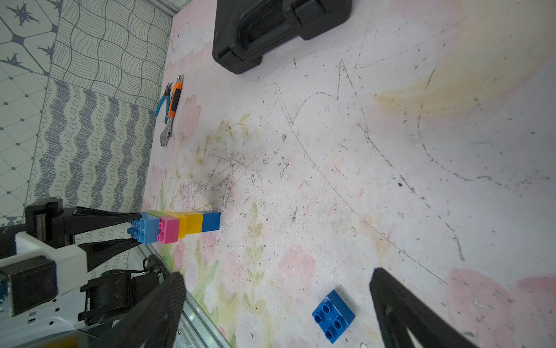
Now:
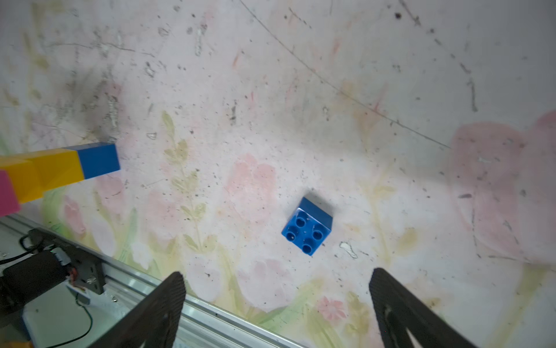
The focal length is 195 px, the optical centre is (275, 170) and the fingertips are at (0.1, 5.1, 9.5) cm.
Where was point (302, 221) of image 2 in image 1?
[327, 308]
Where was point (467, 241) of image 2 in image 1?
out of view
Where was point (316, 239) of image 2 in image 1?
[336, 328]
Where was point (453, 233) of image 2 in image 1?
out of view
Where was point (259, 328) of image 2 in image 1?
out of view
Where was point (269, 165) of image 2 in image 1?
[312, 257]
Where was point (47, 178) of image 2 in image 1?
[188, 227]
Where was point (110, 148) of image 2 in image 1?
[217, 216]
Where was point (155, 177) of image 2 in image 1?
[237, 242]
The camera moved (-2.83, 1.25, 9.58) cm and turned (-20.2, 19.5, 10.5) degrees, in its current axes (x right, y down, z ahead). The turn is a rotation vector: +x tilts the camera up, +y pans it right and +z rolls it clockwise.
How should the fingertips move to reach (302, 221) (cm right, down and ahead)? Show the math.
In image 1: (327, 308)
Lens distortion: small
With the camera's turn undone = (327, 308) rotated by (20.2, -19.5, -10.5) degrees = (271, 215)
Disparity in x = 271 - 302 = -31 px
Pixels from centre = 271 - 275 = -4 px
Depth = (focal length * move right - pixels from centre * move ahead) / disparity = (195 * (-2.83) - (-4) * 9.58) / (-31) = (-551.85 - (-38.32)) / (-31) = -513.53 / (-31) = 16.6 cm
Right of the camera ≈ 2.3 cm
Down from the camera ≈ 4.1 cm
Offset = (right, down, depth) - fingertips = (2.3, 4.1, 16.6) - (0.1, 5.1, 9.5) = (2.2, -1.0, 7.1) cm
Between the fingers? no
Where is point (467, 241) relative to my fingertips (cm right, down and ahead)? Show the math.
In image 1: out of view, so can't triangulate
Estimated depth ≈ 14.2 cm
Right of the camera ≈ 14.0 cm
Down from the camera ≈ 4.9 cm
Offset = (right, down, depth) - fingertips = (14.0, 4.9, 14.2) - (0.1, 5.1, 9.5) = (13.9, -0.2, 4.7) cm
Between the fingers? no
